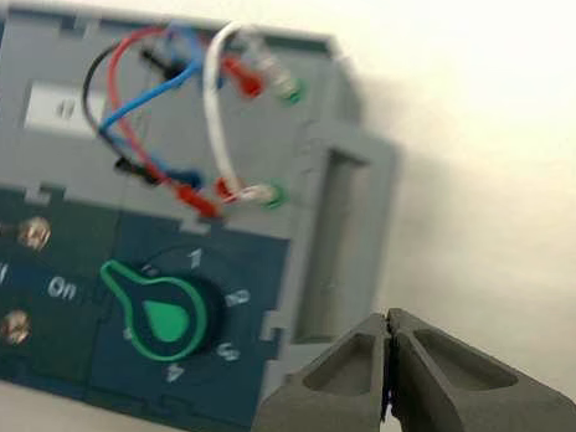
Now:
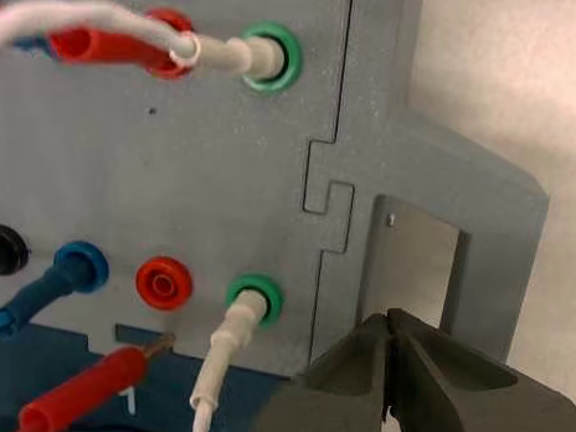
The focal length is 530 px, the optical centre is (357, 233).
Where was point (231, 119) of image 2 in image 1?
[272, 113]
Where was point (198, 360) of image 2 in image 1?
[237, 233]
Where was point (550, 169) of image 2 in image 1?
[435, 197]
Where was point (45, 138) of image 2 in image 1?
[189, 122]
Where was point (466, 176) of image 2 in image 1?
[367, 137]
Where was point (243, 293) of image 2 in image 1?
[267, 189]
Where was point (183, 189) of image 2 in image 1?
[246, 143]
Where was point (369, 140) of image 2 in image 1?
[328, 122]
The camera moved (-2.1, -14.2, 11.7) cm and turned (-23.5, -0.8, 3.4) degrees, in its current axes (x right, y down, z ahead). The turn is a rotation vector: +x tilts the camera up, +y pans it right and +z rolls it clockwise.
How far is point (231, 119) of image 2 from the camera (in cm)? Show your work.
In image 1: (272, 113)
Lens distortion: small
Without the rotation = (272, 113) rotated by (23.5, 0.8, -3.4) degrees = (247, -148)
Parallax in y = -148 - 119 = -267 px
Pixels from centre = -148 - 233 = -381 px
Depth = (focal length * move down - pixels from centre * move ahead) / parallax = (530 * (-14.2) - (-381) * 11.7) / (-267) = (-7526 - (-4457.7)) / (-267) = -3068.3 / (-267) = 11.5 cm
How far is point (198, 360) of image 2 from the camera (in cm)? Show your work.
In image 1: (237, 233)
Lens distortion: small
Without the rotation = (237, 233) rotated by (23.5, 0.8, -3.4) degrees = (228, 11)
Parallax in y = 11 - 360 = -349 px
Pixels from centre = 11 - 233 = -222 px
Depth = (focal length * move down - pixels from centre * move ahead) / parallax = (530 * (-14.2) - (-222) * 11.7) / (-349) = (-7526 - (-2597.4)) / (-349) = -4928.6 / (-349) = 14.1 cm
